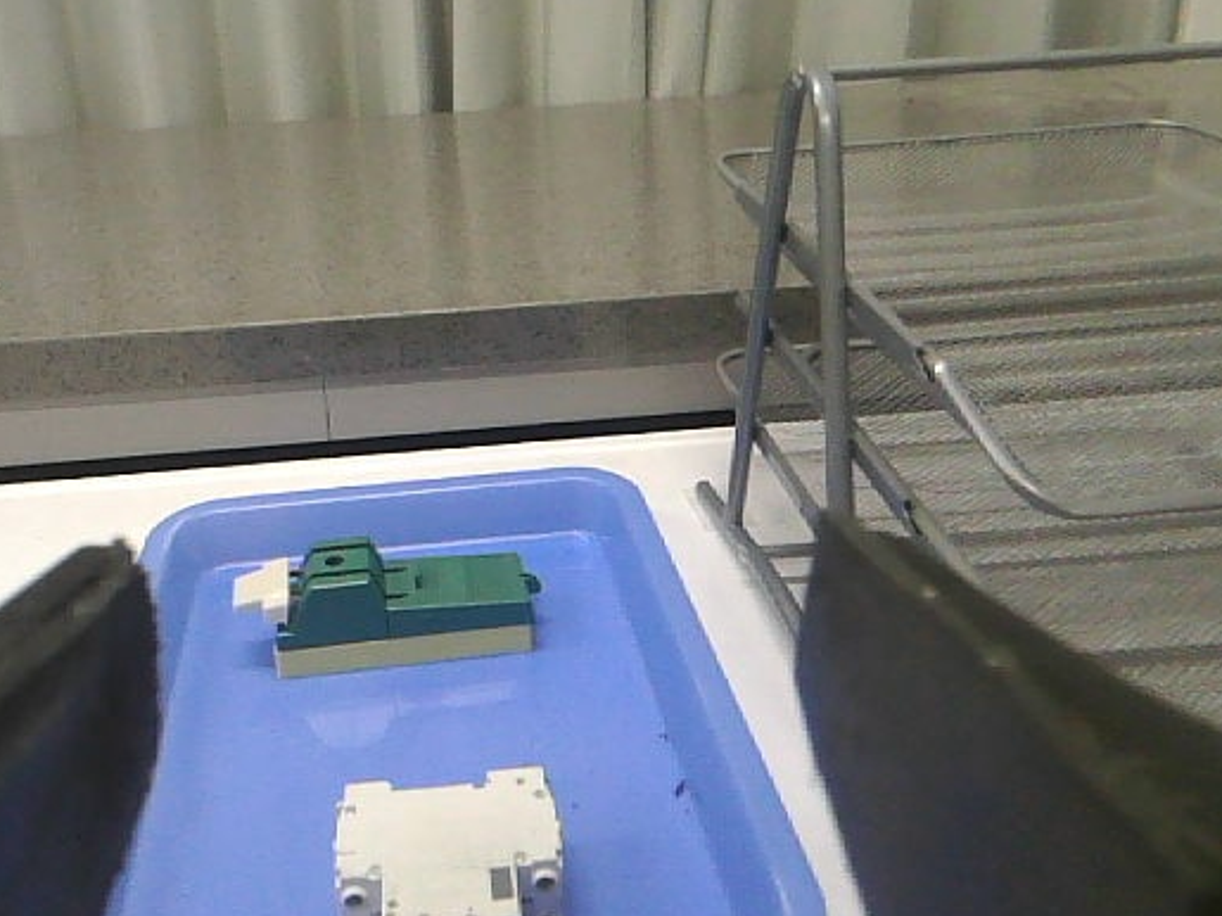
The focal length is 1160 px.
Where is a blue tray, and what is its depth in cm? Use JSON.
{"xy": [686, 867], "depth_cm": 43.6}
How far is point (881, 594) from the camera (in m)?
0.098
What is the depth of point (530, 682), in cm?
53.7
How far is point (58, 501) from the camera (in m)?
0.724
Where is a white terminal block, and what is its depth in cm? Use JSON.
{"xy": [449, 869], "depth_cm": 39.6}
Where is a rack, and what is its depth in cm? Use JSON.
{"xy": [993, 428], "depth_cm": 37.5}
